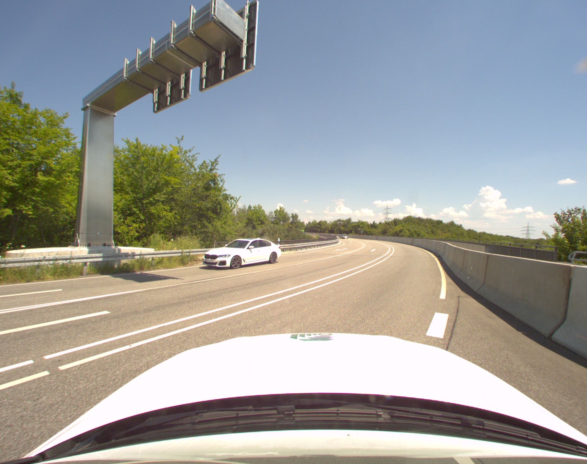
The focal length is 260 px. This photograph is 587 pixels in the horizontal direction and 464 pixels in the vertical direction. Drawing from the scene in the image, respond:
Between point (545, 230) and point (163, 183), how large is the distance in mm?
25439

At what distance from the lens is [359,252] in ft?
81.8

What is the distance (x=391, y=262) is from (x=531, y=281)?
37.1 ft

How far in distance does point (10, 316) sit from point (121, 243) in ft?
45.2

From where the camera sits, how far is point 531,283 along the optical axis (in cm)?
471

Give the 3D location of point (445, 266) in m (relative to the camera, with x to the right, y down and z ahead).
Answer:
(8.48, 1.88, 13.93)

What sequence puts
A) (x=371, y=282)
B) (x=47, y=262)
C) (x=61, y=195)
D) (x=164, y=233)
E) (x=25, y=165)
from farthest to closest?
(x=164, y=233), (x=61, y=195), (x=25, y=165), (x=47, y=262), (x=371, y=282)

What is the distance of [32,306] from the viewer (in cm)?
637

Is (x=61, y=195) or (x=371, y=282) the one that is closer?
(x=371, y=282)

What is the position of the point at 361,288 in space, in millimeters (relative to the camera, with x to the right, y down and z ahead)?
(2114, 1723, 7892)

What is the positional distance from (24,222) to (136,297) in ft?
42.5

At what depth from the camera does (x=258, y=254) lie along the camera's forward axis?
14424mm

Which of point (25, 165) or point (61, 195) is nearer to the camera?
point (25, 165)

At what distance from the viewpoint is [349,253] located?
2376 cm

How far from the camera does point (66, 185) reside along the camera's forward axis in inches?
491

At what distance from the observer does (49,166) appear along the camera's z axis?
469 inches

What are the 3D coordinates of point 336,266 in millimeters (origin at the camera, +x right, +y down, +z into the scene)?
(2371, 1848, 14021)

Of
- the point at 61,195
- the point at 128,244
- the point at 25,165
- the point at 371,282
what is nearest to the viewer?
the point at 371,282

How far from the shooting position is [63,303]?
6.64 metres

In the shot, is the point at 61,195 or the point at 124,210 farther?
the point at 124,210

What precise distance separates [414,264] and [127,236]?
18959mm

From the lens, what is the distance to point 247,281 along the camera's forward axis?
9335mm

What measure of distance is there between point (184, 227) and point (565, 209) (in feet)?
78.4
